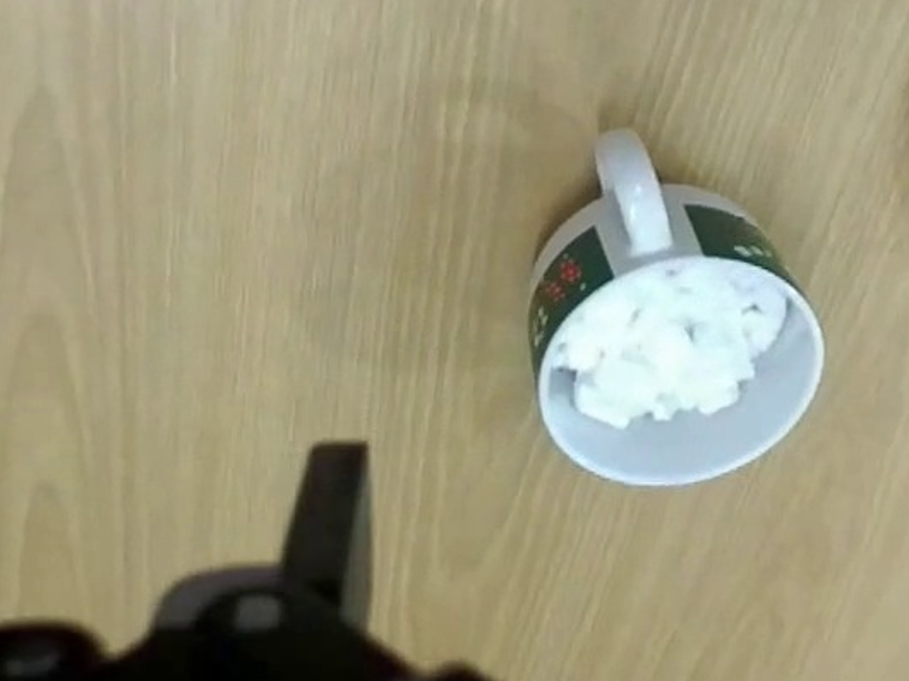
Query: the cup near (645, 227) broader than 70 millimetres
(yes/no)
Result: yes
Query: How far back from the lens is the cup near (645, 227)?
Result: 49.1 centimetres
